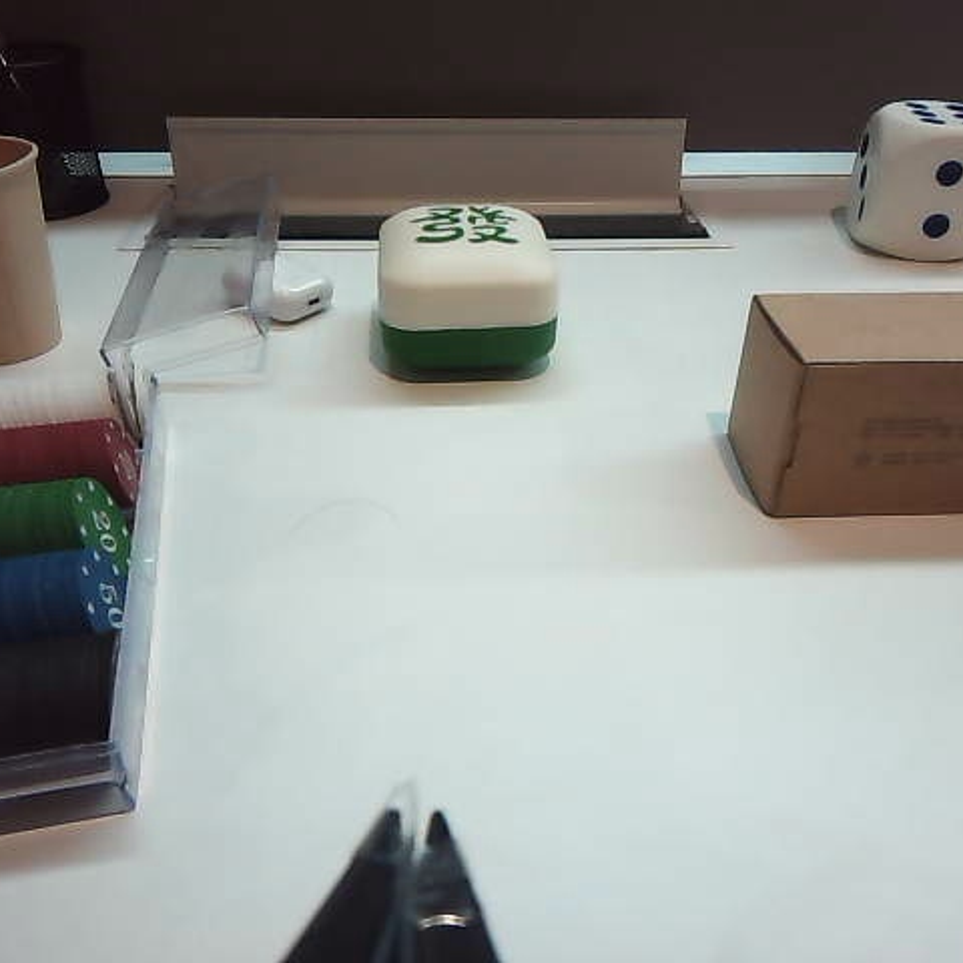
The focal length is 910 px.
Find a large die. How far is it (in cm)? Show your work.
Pixel: (933, 175)
Opposite edges: (923, 260), (944, 101)
Span in the image = √((944 − 923)² + (260 − 101)²) = 160 px
Real span ≈ 10.3 cm
Depth = focal length × real span / span in the image = 910 × 10.3 / 160 = 58.6 cm
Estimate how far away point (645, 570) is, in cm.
33.3
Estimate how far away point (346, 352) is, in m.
0.475
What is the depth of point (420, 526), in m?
0.353
